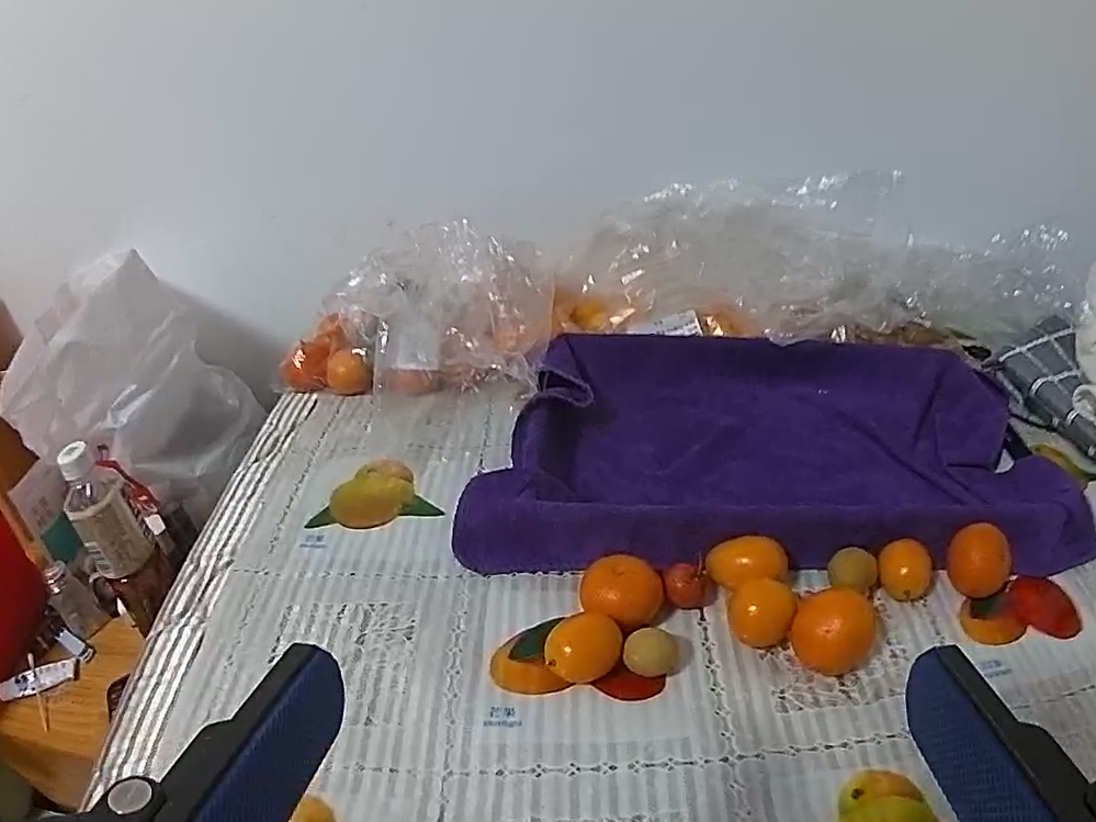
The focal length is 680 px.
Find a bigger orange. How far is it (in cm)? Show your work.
Location: (622, 585)
Edge pixels: (584, 572), (661, 606)
Apparent size = √((661 − 584)² + (606 − 572)²) = 84 px
Actual size ≈ 4.1 cm
Depth = focal length × actual size / apparent size = 680 × 4.1 / 84 = 33.2 cm
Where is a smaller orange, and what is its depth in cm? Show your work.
Location: (761, 609)
Edge pixels: (761, 577), (761, 648)
Apparent size = 648 − 577 = 71 px
Actual size ≈ 3.4 cm
Depth = focal length × actual size / apparent size = 680 × 3.4 / 71 = 32.6 cm
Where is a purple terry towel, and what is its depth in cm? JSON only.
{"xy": [652, 446], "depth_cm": 45.0}
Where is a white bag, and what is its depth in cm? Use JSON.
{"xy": [110, 367], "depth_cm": 43.1}
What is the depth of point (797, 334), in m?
0.52
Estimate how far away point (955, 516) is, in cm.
34.9
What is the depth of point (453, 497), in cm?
40.9
